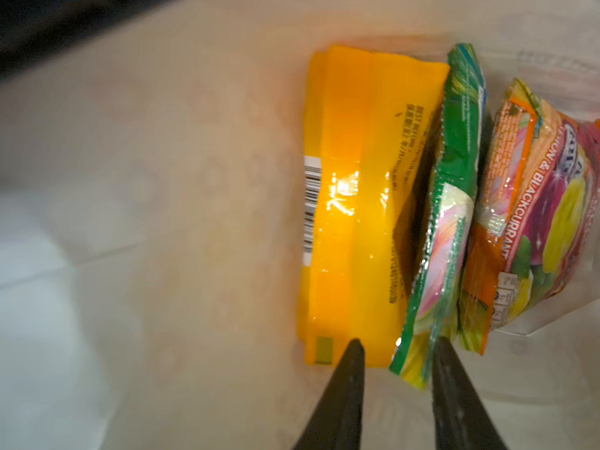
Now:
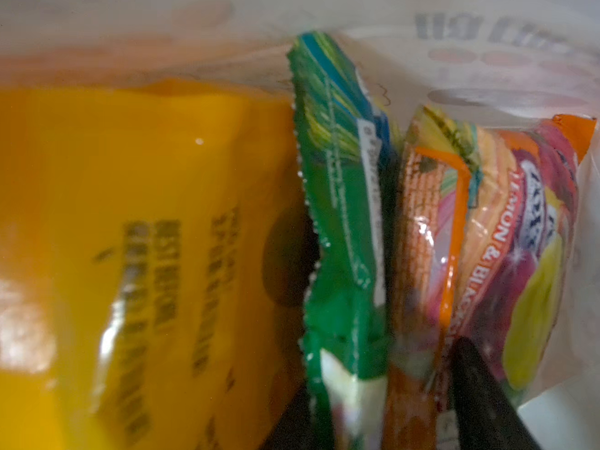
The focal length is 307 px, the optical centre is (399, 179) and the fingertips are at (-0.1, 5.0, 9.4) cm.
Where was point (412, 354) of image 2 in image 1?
[492, 217]
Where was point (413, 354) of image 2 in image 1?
[492, 217]
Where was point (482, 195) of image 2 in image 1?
[542, 132]
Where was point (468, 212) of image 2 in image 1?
[533, 139]
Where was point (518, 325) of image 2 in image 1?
[554, 228]
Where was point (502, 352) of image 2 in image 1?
[544, 246]
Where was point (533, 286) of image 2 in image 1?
[564, 201]
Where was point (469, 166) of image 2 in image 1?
[536, 113]
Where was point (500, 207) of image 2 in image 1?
[551, 139]
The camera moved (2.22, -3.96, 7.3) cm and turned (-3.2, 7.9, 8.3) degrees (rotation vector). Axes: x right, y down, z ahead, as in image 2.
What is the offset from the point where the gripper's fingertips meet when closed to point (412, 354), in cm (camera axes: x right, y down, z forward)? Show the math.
Same point in image 1: (492, 217)
Lens distortion: small
With the camera's turn undone = (492, 217) rotated by (3.2, -7.9, -8.3) degrees = (450, 188)
Parallax in y = 188 - 354 = -166 px
Pixels from centre = 188 - 179 = 9 px
Depth = (focal length × move down - pixels from centre × move ahead) / parallax = (307 × (-3.96) - 9 × 7.3) / (-166) = (-1215.72 - 65.7) / (-166) = -1281.42 / (-166) = 7.7 cm
Right of the camera ≈ 0.3 cm
Down from the camera ≈ 4.1 cm
From the fingertips = (right, down, depth) - fingertips = (0.3, 4.1, 7.7) - (-0.1, 5.0, 9.4) = (0.4, -0.9, -1.7) cm
Between the fingers? maybe
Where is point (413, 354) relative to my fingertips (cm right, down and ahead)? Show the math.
Same point in image 1: (492, 217)
Lens distortion: small
With the camera's turn undone = (492, 217) rotated by (3.2, -7.9, -8.3) degrees = (450, 188)
Parallax in y = 188 - 354 = -166 px
Pixels from centre = 188 - 179 = 9 px
Depth = (focal length × move down - pixels from centre × move ahead) / parallax = (307 × (-3.96) - 9 × 7.3) / (-166) = (-1215.72 - 65.7) / (-166) = -1281.42 / (-166) = 7.7 cm
Right of the camera ≈ 0.4 cm
Down from the camera ≈ 4.1 cm
From the fingertips = (right, down, depth) - fingertips = (0.4, 4.1, 7.7) - (-0.1, 5.0, 9.4) = (0.5, -0.9, -1.7) cm
Between the fingers? maybe
